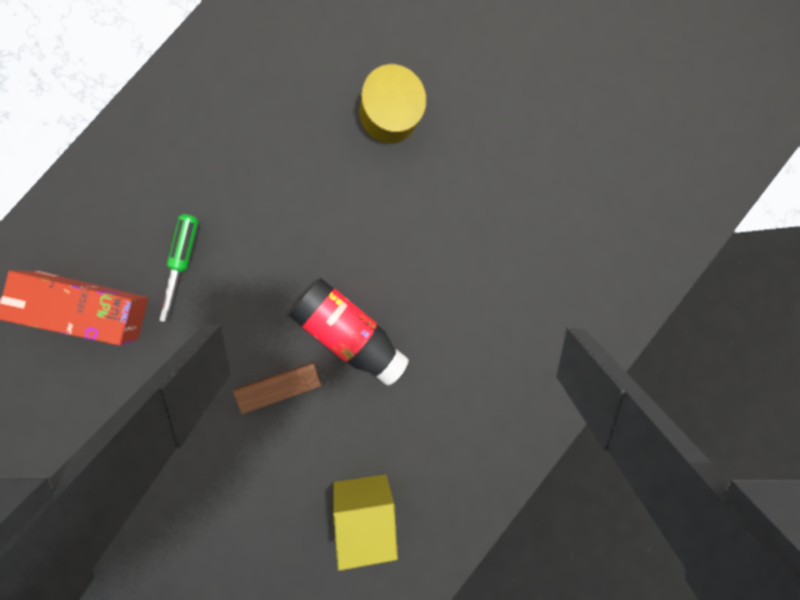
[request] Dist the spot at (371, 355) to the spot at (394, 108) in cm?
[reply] 20.8 centimetres.
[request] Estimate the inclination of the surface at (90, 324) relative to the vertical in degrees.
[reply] 90 degrees.
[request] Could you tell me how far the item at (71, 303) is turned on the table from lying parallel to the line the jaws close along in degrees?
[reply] 15 degrees.
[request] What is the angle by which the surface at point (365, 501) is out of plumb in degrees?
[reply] 1 degree.
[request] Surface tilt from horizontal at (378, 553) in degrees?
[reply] 0 degrees.
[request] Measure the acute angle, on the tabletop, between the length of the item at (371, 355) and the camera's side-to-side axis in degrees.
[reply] 41 degrees.
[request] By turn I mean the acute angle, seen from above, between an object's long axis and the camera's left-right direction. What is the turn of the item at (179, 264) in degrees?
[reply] 75 degrees.
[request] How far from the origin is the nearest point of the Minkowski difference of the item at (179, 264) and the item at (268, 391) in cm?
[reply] 8.1 centimetres.
